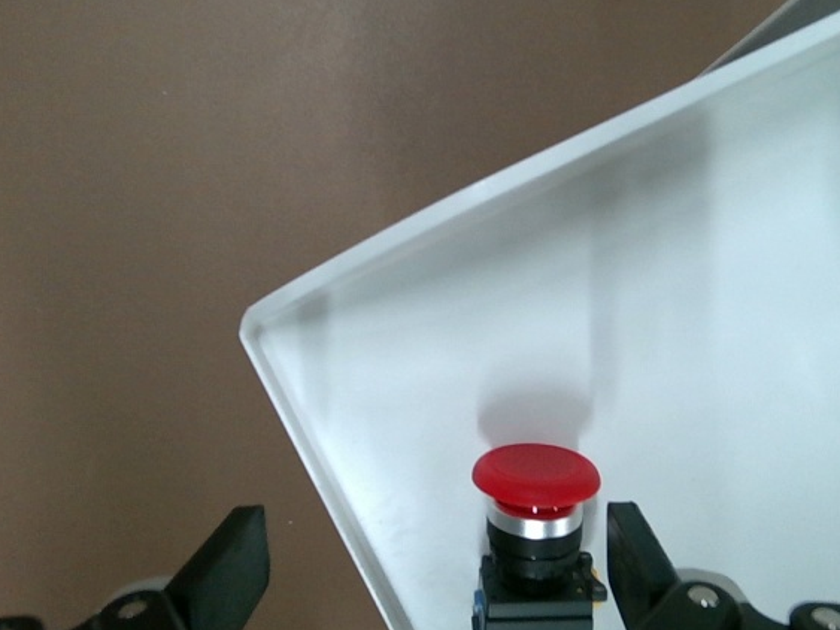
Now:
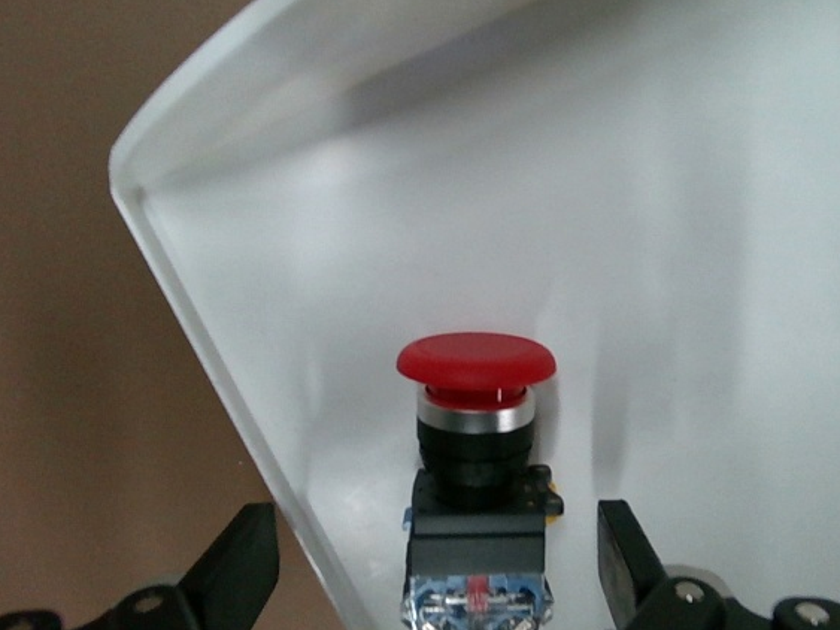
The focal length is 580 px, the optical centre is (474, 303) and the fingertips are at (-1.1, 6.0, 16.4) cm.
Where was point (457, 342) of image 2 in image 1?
[520, 461]
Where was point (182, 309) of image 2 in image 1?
[290, 422]
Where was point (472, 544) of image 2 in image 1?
[533, 626]
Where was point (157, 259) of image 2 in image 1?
[271, 382]
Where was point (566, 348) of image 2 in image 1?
[604, 455]
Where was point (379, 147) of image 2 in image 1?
[455, 293]
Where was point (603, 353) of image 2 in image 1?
[634, 458]
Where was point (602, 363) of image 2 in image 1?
[633, 465]
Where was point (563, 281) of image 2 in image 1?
[599, 400]
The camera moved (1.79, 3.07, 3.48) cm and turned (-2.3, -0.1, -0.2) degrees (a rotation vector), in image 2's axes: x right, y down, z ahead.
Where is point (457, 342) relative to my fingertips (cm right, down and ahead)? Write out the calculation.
Match in image 1: (520, 461)
Lens distortion: small
Without the rotation = (520, 461) rotated by (2.3, 0.1, 0.2) degrees = (520, 436)
Disparity in y = 436 - 342 = 94 px
Pixels from centre = 436 - 303 = 133 px
Depth = (focal length · move down - pixels from centre · move ahead) / disparity = (580 · 3.07 - 133 · 3.48) / 94 = (1780.6 - 462.84) / 94 = 1317.76 / 94 = 14.0 cm
Right of the camera = (x - centre x) · depth / focal length = (457 - 474) · 14.0 / 580 = -0.4 cm
Down from the camera = (y - centre y) · depth / focal length = (342 - 303) · 14.0 / 580 = 0.9 cm
From the fingertips = (right, down, depth) - fingertips = (-0.4, 0.9, 14.0) - (-1.1, 6.0, 16.4) = (0.7, -5.1, -2.4) cm
Would closing now pinch that exact spot? no
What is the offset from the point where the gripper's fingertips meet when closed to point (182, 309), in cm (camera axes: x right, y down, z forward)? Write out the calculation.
Match in image 1: (290, 422)
Lens distortion: small
Without the rotation = (290, 422) rotated by (2.3, 0.1, 0.2) degrees = (292, 397)
Disparity in x = 292 - 182 = 110 px
Pixels from centre = 292 - 474 = -182 px
Depth = (focal length · move right - pixels from centre · move ahead) / disparity = (580 · 1.79 - (-182) · 3.48) / 110 = (1038.2 - (-633.36)) / 110 = 1671.56 / 110 = 15.2 cm
Right of the camera = (x - centre x) · depth / focal length = (182 - 474) · 15.2 / 580 = -7.7 cm
Down from the camera = (y - centre y) · depth / focal length = (309 - 303) · 15.2 / 580 = 0.2 cm
From the fingertips = (right, down, depth) - fingertips = (-7.7, 0.2, 15.2) - (-1.1, 6.0, 16.4) = (-6.6, -5.8, -1.2) cm
Would closing now pinch that exact spot? no
